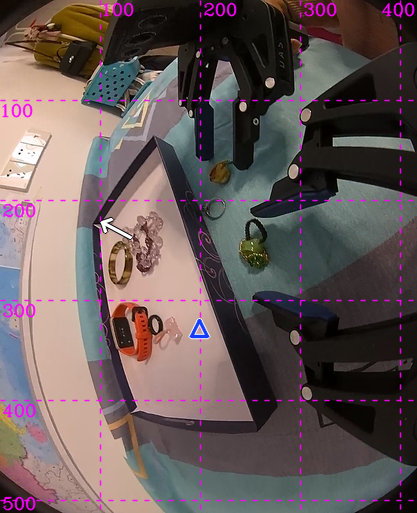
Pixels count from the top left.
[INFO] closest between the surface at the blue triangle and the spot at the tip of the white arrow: surface at the blue triangle
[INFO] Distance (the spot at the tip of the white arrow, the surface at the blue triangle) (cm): 24.6
